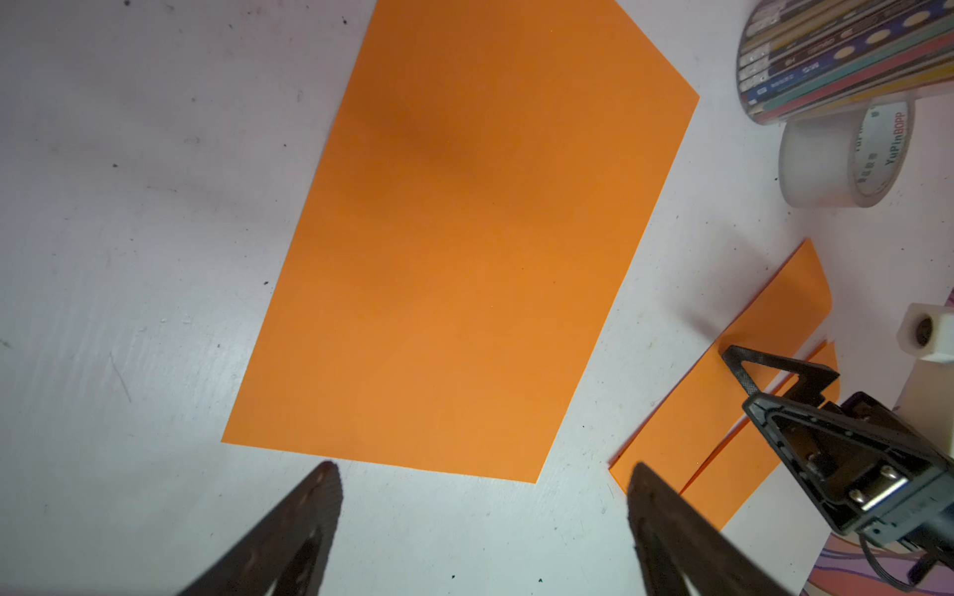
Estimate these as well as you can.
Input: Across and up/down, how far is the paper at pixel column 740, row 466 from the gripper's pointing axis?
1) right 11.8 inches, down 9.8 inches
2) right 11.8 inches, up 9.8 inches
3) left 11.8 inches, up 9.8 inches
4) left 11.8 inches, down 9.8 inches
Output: 1)
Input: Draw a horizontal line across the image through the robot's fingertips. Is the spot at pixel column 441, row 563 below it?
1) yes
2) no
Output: 1)
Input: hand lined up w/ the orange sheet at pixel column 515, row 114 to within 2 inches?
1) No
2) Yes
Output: 1)
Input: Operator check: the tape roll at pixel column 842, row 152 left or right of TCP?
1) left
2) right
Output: 2)
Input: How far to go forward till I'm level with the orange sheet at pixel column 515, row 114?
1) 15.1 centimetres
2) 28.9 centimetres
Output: 1)
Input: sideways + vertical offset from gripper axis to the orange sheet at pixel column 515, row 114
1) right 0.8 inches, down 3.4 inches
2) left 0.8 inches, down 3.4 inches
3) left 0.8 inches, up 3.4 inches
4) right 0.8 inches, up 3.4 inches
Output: 4)
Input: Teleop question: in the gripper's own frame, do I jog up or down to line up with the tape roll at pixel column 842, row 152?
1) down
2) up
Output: 2)
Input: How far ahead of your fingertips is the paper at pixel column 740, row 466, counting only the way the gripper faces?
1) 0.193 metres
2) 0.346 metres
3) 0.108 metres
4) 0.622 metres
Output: 1)
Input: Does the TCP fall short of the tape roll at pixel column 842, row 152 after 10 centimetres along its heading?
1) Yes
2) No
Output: 1)
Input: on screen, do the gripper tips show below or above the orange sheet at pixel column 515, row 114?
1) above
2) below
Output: 2)
